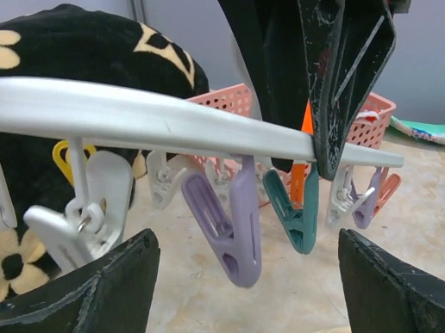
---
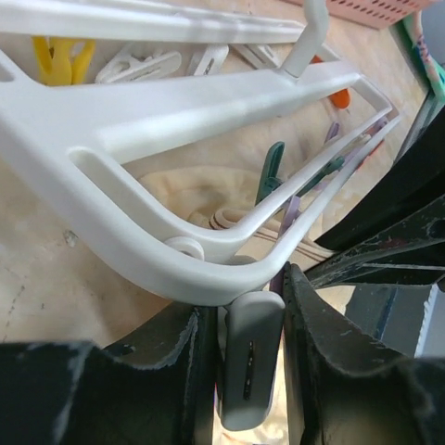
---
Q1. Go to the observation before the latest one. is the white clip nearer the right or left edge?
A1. right

